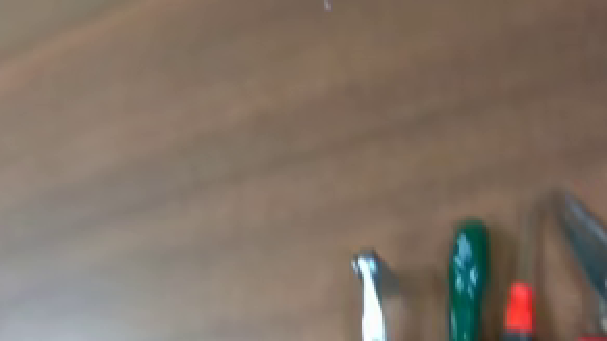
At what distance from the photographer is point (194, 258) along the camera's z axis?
43.0 cm

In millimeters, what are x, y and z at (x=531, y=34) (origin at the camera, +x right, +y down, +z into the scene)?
(127, -78, 425)

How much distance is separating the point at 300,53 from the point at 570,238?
0.21m

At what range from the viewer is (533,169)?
15.09 inches

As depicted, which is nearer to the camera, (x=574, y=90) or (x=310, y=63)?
(x=574, y=90)

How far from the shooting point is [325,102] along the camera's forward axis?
454 millimetres

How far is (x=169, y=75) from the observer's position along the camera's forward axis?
523mm

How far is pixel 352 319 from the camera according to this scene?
0.38 metres

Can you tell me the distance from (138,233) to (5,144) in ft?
0.64

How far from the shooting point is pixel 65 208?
494mm

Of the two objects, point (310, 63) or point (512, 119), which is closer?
point (512, 119)

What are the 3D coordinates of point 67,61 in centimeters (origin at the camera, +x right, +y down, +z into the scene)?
(-21.3, -10.0, 58.6)

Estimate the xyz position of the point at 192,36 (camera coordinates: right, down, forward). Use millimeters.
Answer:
(-90, -107, 536)

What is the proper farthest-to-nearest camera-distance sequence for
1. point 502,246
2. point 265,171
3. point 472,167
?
point 265,171 > point 472,167 > point 502,246

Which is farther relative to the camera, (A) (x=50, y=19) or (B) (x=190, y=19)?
(A) (x=50, y=19)

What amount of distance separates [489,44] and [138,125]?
250 millimetres

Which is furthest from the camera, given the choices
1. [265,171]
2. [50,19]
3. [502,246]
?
[50,19]

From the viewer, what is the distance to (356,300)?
1.244 feet

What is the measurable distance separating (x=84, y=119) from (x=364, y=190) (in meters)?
0.25

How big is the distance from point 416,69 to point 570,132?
0.10 metres

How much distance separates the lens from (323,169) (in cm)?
43.0

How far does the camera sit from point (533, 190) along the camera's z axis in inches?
14.86

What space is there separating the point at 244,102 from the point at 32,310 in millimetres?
213
